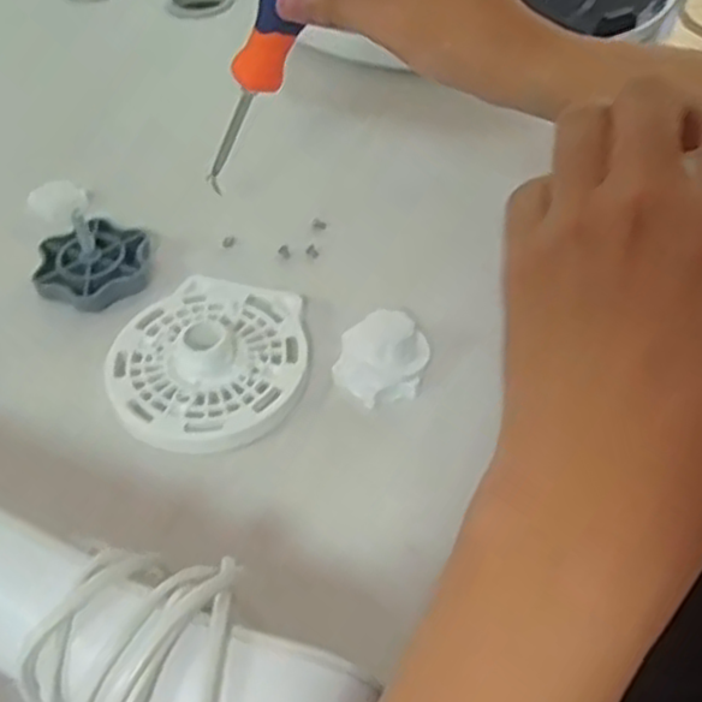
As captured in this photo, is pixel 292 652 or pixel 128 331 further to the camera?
pixel 128 331

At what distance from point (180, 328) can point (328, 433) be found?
0.380ft

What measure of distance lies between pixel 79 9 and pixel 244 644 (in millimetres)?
767

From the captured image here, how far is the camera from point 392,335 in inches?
19.12

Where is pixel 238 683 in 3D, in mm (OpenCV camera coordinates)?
(-41, 121, 313)

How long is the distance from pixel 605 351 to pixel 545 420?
0.023 metres

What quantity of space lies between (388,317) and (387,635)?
18.3cm

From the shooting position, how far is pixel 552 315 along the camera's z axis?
0.227 meters

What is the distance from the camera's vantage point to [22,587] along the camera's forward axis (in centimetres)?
35.3

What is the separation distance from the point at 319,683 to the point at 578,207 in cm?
19.4

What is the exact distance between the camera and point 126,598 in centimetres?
32.8

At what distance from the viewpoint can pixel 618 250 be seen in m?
0.223

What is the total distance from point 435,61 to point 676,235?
19.8cm

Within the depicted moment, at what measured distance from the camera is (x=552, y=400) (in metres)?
0.220

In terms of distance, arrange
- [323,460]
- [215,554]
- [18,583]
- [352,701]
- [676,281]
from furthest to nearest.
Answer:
1. [323,460]
2. [215,554]
3. [18,583]
4. [352,701]
5. [676,281]

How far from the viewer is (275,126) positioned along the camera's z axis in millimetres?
764

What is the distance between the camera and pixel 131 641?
12.94 inches

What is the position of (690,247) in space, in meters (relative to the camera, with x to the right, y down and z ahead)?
(0.087, -0.027, 0.217)

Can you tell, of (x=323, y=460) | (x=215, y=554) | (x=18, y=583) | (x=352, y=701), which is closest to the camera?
(x=352, y=701)

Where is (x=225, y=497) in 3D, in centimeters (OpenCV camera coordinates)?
(-6.7, 7.7, 45.1)

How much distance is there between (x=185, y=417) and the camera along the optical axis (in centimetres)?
47.0

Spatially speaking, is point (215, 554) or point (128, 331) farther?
point (128, 331)

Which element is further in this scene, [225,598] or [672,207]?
[225,598]
